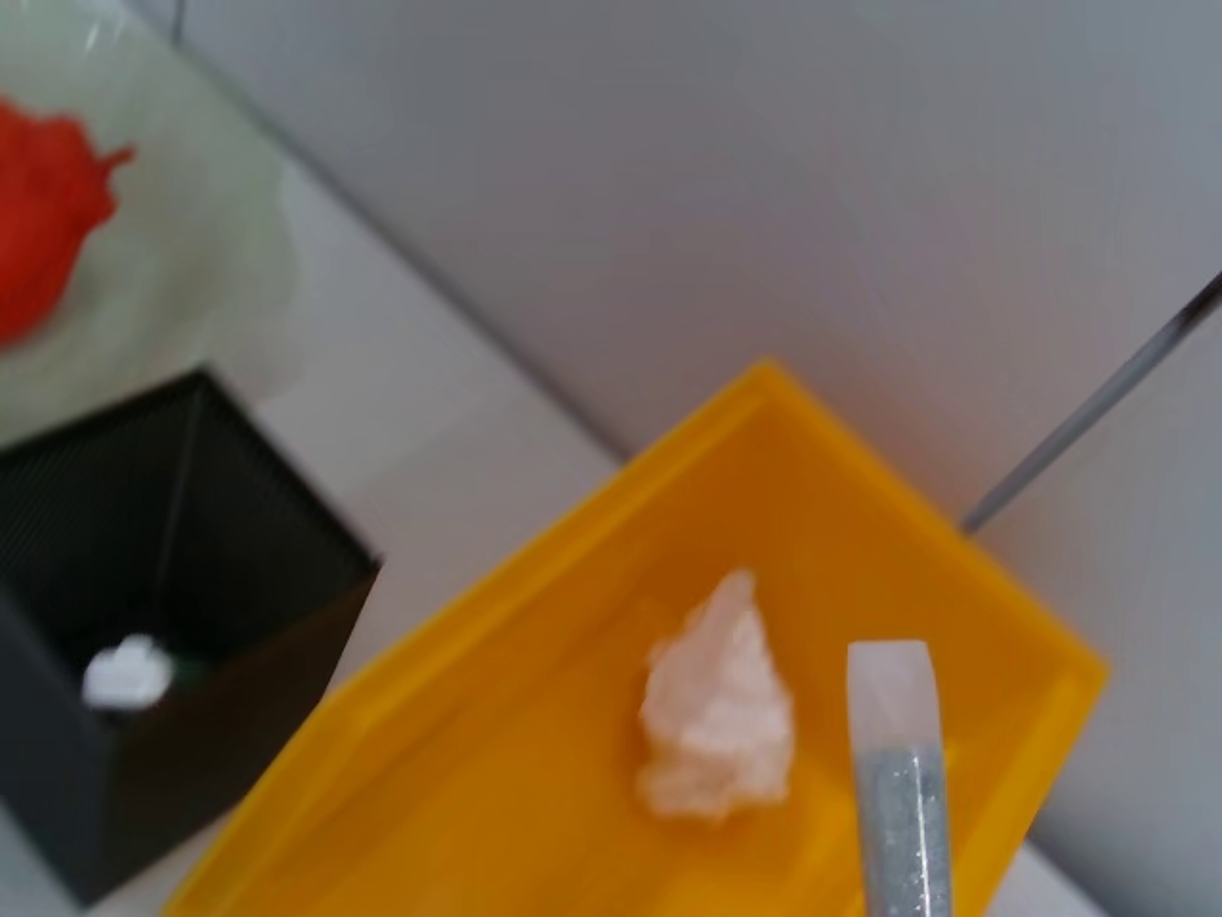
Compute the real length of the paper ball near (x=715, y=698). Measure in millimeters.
About 75mm.
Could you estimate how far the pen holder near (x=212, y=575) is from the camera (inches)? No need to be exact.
About 13in.
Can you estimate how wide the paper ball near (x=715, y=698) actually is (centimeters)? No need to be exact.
About 5cm.
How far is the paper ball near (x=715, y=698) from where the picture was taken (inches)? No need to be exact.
About 14in.
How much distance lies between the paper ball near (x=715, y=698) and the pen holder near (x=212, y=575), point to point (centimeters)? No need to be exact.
About 16cm.
